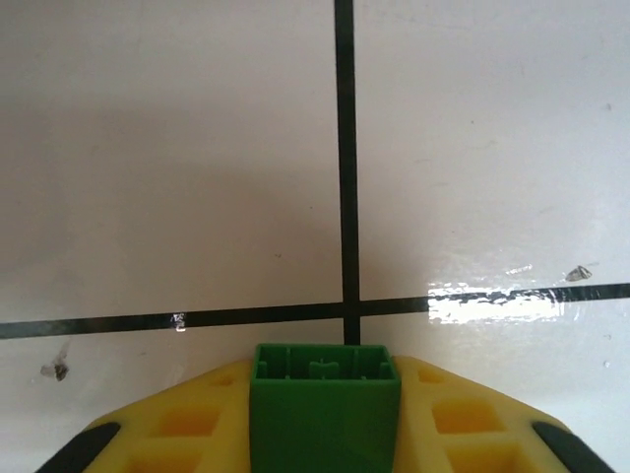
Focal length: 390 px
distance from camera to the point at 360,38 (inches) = 3.1
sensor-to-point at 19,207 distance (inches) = 3.2
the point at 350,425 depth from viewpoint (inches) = 3.2
